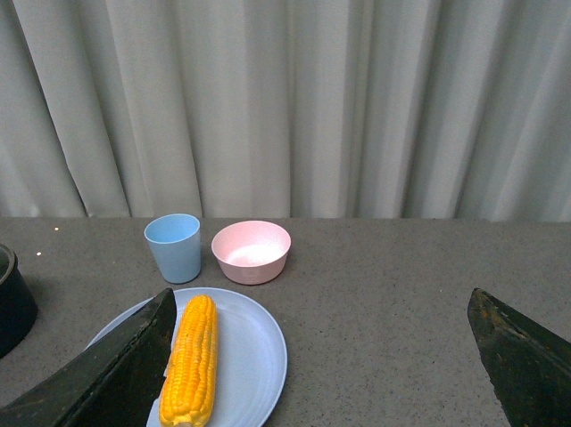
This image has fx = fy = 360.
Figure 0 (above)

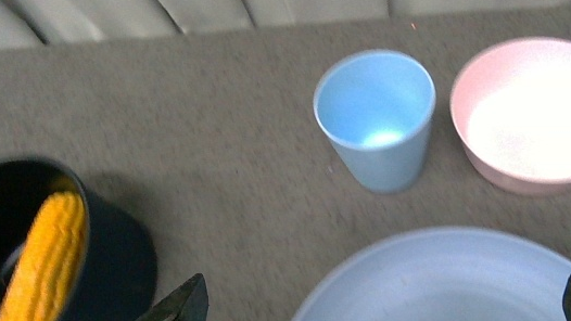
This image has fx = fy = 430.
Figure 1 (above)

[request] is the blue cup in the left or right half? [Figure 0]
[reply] left
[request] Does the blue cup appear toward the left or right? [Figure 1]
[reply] right
